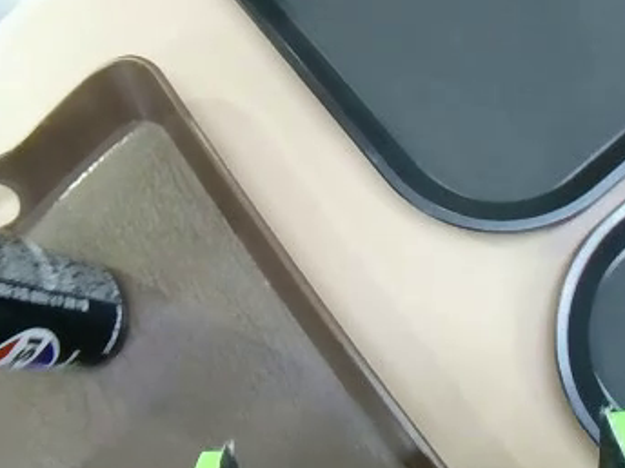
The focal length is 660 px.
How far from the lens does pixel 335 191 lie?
0.273 m

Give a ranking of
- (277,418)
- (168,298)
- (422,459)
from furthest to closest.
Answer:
(168,298)
(277,418)
(422,459)

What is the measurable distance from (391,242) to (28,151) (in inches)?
7.13

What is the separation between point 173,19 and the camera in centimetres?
30.8

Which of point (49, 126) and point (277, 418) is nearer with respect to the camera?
point (277, 418)

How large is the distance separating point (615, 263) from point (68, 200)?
0.819 ft

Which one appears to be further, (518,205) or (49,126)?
(49,126)

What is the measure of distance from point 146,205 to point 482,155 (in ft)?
0.494

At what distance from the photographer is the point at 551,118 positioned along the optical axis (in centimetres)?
25.1

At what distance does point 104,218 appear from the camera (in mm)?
301

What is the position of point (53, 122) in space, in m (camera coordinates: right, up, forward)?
(-0.125, 0.052, 0.296)

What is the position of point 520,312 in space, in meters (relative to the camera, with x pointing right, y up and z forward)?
(0.081, -0.031, 0.247)

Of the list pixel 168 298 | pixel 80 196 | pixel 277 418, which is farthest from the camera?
pixel 80 196

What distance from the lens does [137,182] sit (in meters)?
0.299

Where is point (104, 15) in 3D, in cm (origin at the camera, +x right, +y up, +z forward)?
(-11.1, 11.3, 32.2)

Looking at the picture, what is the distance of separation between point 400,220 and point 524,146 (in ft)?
0.192

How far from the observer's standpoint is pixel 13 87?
0.334 m

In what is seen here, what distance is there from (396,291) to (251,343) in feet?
0.213

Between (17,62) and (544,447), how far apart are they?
32.7 cm

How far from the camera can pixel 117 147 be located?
30.5 centimetres

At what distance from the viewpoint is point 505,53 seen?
26.0cm

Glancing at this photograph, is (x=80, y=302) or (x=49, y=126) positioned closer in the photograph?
(x=80, y=302)

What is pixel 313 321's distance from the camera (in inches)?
10.48
